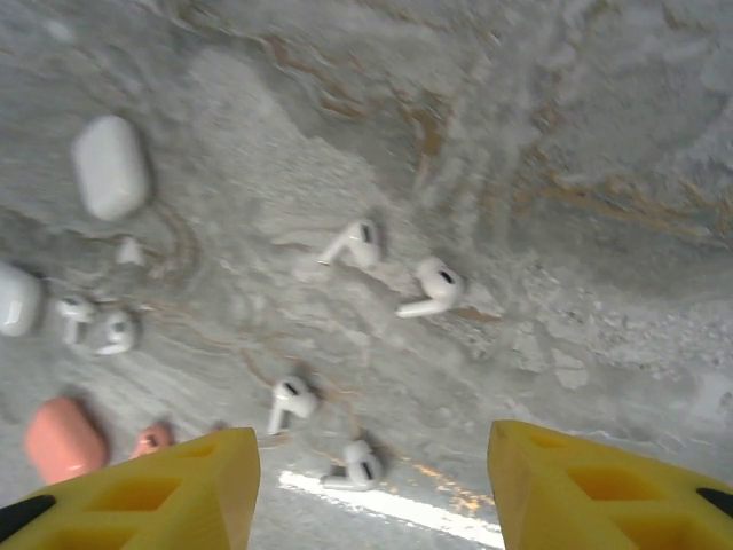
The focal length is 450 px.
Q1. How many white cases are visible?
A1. There are two white cases visible.

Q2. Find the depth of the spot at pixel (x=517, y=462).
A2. The image puts the spot at pixel (x=517, y=462) at a depth of 77 millimetres.

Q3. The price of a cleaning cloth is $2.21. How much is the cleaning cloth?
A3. It is $2.21.

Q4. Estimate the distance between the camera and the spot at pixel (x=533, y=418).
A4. The z-distance from the camera to the spot at pixel (x=533, y=418) is 180 millimetres.

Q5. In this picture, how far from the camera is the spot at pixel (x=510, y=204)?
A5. The depth at the spot at pixel (x=510, y=204) is 187 millimetres.

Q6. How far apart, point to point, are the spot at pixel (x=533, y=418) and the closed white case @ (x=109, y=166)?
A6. The real-world distance between the spot at pixel (x=533, y=418) and the closed white case @ (x=109, y=166) is approximately 262 millimetres.

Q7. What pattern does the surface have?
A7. The grey surface has marble-like veins and swirls with brownish streaks.

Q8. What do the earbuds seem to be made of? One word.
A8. Plastic

